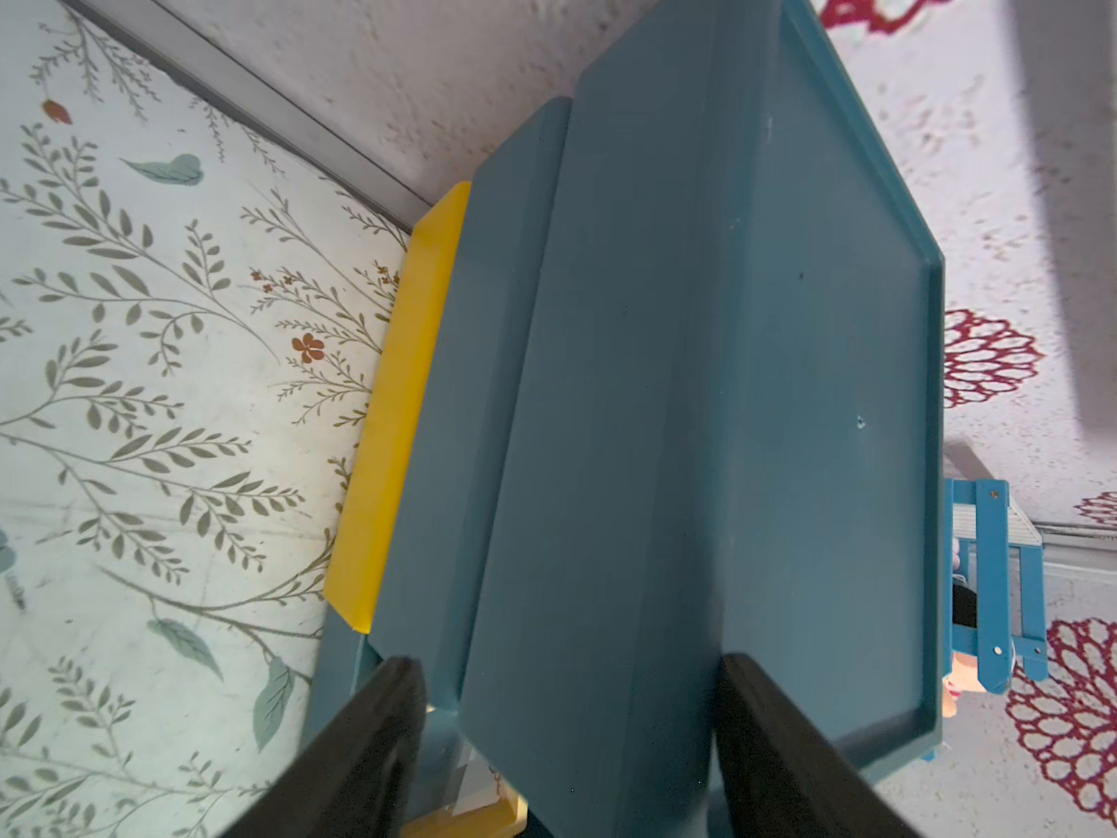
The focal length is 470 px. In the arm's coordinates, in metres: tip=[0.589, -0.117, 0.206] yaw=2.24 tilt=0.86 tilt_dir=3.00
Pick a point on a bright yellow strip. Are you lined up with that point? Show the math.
Bright yellow strip: pixel (352, 589)
Where the gripper would land if lowered vertically: (575, 678)
Error right in the image ≈ -0.004 m
Error up in the image ≈ -0.012 m, ignoring height (the point only appears above the landing spot because of the viewpoint)
Image right, in the arm's axes = (cos(yaw), sin(yaw)) = (cos(2.24), sin(2.24)) = (-0.620, 0.784)
Image up, in the arm's axes = (-sin(yaw), cos(yaw)) = (-0.784, -0.620)
Move = error right × image right + error up × image up = -0.004 × (-0.620, 0.784) + (-0.012) × (-0.784, -0.620) = (0.012, 0.004) m
New position = tip + move = (0.589, -0.117) + (0.012, 0.004) = (0.601, -0.113) m
Length of the move = √(0.012² + 0.004²) = 0.013 m
Lined up (within 0.02 m)? 0.013 < 0.02, so yes
